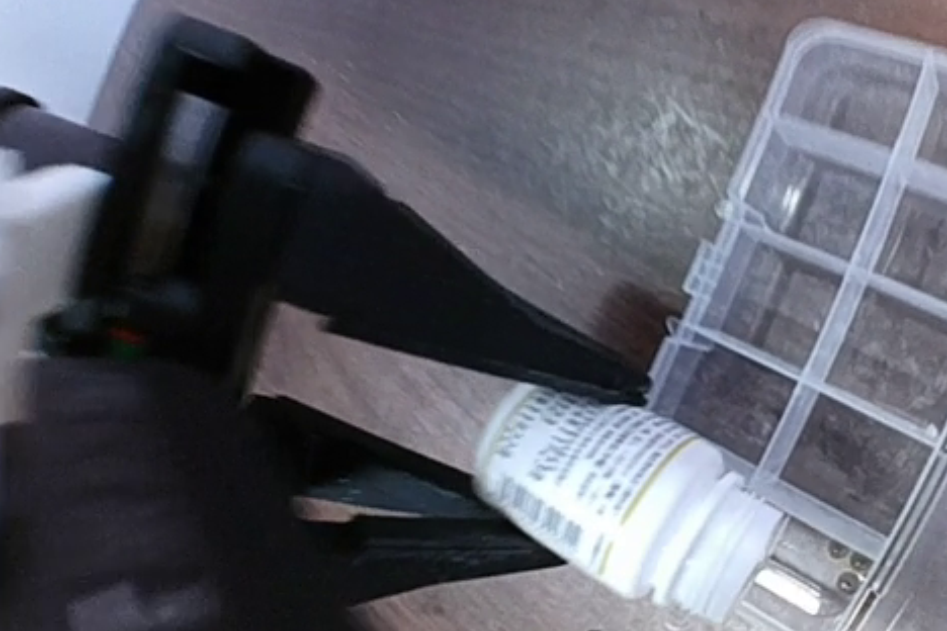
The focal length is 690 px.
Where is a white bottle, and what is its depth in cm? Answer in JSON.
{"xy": [616, 488], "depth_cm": 11.4}
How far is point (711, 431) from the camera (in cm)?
16.0
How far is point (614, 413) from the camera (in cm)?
12.5
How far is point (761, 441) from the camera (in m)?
0.153
